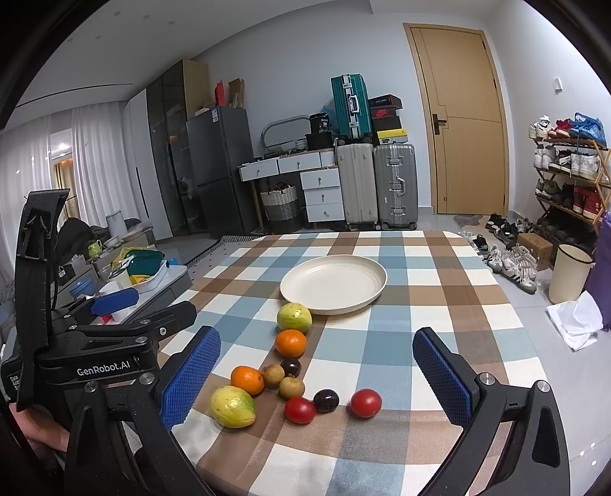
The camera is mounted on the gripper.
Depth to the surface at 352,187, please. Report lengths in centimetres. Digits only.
191.4
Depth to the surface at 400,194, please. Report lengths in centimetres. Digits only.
179.1
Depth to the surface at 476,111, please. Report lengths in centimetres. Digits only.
157.7
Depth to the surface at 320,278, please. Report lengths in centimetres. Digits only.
47.9
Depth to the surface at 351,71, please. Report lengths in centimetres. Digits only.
176.6
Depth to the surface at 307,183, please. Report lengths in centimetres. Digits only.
201.0
